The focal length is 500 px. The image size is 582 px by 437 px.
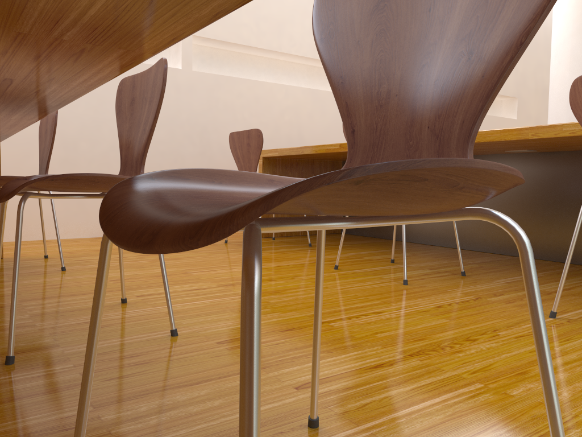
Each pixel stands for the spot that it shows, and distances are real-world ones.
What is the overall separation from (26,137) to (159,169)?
87 centimetres

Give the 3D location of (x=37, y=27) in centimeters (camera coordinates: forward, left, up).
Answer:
(59, 29, 22)

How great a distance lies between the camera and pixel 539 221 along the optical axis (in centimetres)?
263

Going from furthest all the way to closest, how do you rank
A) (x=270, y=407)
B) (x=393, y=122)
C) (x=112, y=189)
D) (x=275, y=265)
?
1. (x=275, y=265)
2. (x=270, y=407)
3. (x=393, y=122)
4. (x=112, y=189)

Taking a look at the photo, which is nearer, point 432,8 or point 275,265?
point 432,8

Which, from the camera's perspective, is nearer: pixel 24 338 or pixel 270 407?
pixel 270 407

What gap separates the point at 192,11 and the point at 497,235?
264 cm

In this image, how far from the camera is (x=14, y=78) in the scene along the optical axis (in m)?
0.88

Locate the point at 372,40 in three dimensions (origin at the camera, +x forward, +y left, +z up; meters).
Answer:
(0.64, -0.10, 0.22)

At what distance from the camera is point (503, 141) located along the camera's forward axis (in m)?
2.04

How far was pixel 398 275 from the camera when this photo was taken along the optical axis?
2.13m

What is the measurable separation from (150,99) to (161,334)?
595mm

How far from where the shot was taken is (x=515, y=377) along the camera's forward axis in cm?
101

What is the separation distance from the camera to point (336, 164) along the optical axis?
12.6 feet

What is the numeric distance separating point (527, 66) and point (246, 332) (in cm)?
698

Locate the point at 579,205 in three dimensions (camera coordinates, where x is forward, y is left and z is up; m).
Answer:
(2.46, -1.41, 0.07)

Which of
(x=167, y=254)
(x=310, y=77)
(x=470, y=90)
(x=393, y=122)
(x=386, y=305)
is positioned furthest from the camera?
(x=310, y=77)

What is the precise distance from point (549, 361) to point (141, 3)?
519 mm

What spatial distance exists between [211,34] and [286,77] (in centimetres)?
89

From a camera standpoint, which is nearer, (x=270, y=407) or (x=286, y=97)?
(x=270, y=407)

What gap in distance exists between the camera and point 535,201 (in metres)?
2.64

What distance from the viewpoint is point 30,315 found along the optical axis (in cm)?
142

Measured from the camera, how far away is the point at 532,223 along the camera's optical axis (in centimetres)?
266
